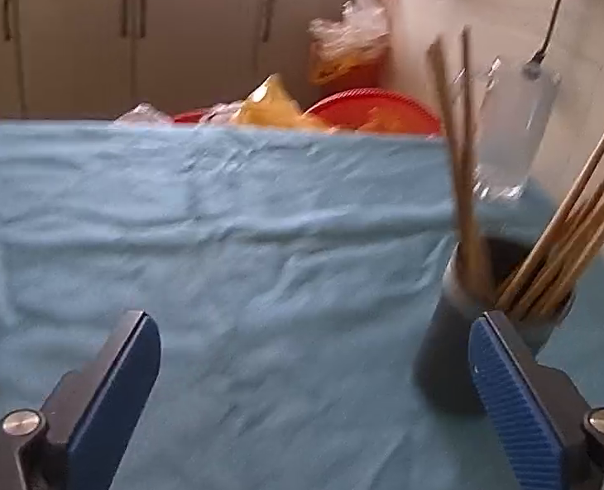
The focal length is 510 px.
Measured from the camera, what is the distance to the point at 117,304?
354mm

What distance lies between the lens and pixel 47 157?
19.30 inches

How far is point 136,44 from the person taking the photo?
1.346 m

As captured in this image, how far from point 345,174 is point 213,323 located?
257mm

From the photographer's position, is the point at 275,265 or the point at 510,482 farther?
the point at 275,265

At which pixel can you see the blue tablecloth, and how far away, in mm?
(197, 296), 375 mm

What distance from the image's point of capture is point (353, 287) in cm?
40.6

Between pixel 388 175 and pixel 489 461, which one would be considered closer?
pixel 489 461

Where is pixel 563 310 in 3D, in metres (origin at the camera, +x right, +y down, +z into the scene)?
(0.152, 0.042, 0.269)

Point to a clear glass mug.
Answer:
(515,139)

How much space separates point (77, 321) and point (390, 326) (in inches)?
9.00

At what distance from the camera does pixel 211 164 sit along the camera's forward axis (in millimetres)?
524

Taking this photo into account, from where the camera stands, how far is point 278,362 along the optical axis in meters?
0.338

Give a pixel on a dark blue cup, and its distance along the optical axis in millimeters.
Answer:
[449, 345], 296 millimeters

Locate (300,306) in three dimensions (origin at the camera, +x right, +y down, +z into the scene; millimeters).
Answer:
(-1, 47, 382)

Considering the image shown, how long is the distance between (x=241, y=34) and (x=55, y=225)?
1151mm

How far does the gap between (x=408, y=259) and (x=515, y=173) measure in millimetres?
200

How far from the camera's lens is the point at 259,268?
1.341ft

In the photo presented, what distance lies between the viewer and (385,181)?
0.547 meters

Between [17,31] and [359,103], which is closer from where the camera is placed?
[359,103]
